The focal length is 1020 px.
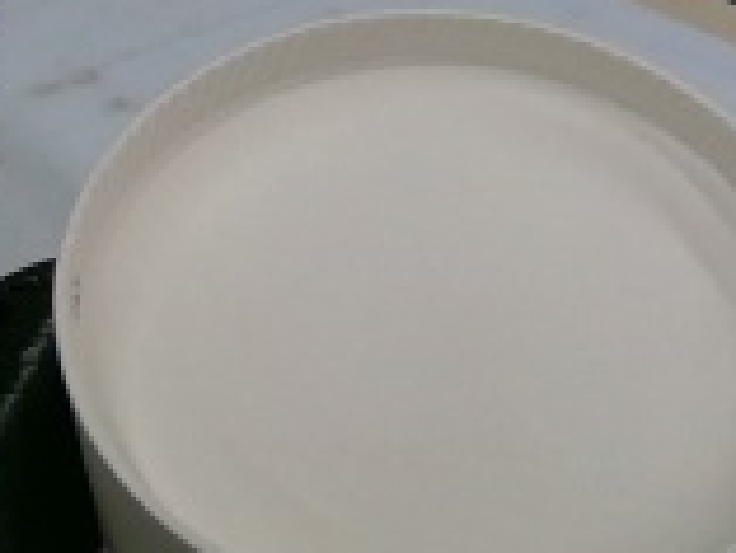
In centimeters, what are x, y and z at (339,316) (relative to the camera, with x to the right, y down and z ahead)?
(-0.2, 0.3, 8.5)

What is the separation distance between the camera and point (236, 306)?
86 mm

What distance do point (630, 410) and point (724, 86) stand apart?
0.435 metres

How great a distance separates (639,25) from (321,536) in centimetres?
50.4

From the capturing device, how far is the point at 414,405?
3.18 inches

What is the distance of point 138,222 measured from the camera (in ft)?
0.300

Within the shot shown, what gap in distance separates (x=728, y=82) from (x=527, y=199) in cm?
42.8

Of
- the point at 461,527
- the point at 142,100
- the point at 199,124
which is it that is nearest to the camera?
the point at 461,527

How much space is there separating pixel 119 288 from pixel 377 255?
0.073ft

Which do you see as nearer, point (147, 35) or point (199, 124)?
point (199, 124)

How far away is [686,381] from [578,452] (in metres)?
0.011

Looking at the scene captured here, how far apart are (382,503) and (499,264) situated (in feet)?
0.082

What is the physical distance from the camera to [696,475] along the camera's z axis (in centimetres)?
7.8

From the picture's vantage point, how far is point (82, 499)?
0.292ft

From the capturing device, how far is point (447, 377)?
8.2cm

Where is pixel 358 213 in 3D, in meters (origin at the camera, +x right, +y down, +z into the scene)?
(-0.001, -0.005, 0.092)

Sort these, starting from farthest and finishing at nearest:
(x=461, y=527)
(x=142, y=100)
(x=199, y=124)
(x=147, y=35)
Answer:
(x=147, y=35) > (x=142, y=100) > (x=199, y=124) > (x=461, y=527)

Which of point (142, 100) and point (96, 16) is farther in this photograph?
point (96, 16)

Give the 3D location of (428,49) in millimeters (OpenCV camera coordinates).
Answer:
(6, -22, 103)

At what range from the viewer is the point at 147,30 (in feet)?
1.809

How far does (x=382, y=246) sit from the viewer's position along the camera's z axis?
0.090 meters

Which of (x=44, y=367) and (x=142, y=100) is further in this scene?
(x=142, y=100)

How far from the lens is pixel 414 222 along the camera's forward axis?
0.301ft
